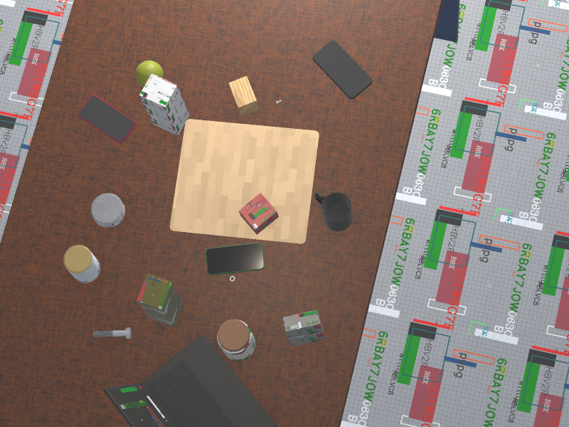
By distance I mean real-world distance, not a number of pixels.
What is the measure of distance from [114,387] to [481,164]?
1.54 metres

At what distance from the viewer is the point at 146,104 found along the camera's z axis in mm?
4088

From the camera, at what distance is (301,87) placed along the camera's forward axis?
4.25m

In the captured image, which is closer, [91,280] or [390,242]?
[91,280]

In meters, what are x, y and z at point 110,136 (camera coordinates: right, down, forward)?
(-0.456, -0.202, 4.245)

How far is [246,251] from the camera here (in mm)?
4127

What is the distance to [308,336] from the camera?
3.99 meters

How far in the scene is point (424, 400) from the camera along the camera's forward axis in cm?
475.0

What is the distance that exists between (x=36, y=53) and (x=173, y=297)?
4.841 ft

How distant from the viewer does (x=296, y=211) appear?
415.3 cm

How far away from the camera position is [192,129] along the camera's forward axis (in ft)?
13.91

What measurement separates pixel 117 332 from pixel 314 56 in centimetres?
88.8

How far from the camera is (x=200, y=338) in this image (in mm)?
4070

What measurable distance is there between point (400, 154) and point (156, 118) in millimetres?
634

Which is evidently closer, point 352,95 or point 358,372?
point 352,95

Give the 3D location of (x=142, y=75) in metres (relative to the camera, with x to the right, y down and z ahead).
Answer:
(-0.370, -0.361, 4.218)
